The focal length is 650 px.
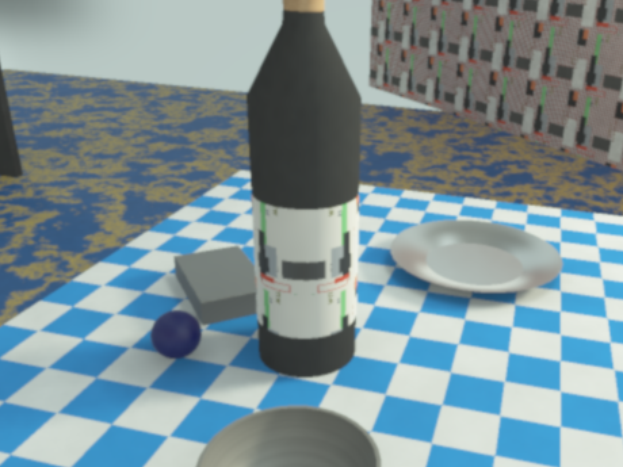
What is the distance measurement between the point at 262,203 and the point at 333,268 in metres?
0.077

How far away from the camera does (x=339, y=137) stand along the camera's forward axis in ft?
1.588

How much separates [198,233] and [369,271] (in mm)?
238

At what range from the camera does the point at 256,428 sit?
0.455 metres

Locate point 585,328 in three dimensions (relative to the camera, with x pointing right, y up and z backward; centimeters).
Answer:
(27.6, -9.6, -62.2)

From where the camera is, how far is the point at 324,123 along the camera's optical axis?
0.474 m

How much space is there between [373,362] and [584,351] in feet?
0.666

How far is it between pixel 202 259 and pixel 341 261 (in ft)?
0.783

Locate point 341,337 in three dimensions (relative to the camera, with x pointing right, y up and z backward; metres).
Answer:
(0.026, -0.090, -0.557)

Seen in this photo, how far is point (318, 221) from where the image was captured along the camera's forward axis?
1.649ft

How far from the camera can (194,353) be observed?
0.597m

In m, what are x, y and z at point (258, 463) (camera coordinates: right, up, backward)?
(-0.037, -0.159, -0.450)

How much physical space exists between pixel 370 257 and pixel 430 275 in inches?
3.71

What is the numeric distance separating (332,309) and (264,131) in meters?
0.156

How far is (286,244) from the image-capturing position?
0.512m

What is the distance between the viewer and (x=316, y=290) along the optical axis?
526 mm

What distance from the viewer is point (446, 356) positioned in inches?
22.94

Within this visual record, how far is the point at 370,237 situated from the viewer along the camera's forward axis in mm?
836
